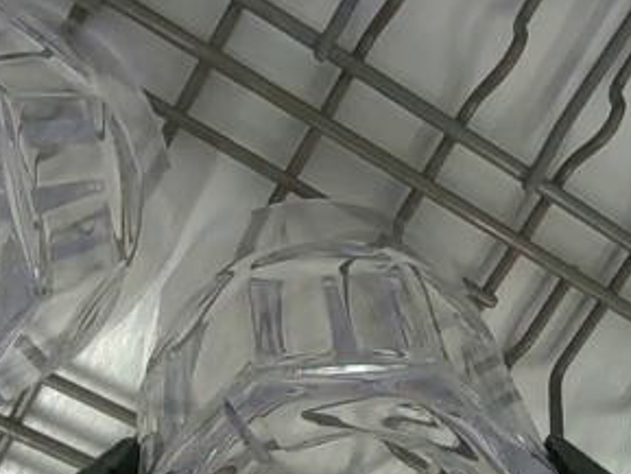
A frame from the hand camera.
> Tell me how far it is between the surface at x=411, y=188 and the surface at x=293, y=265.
About 2.5 inches.
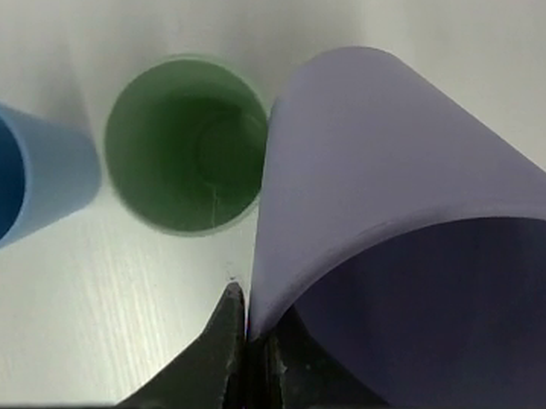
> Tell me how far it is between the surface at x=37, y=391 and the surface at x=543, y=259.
About 15.4 inches.
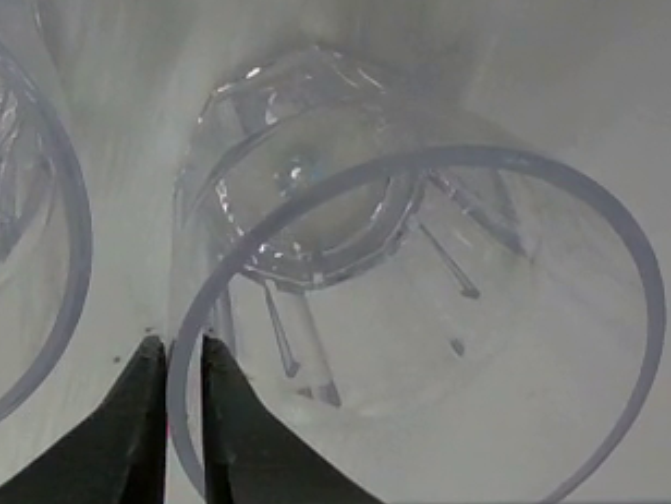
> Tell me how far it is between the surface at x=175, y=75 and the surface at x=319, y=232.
About 2.2 inches.
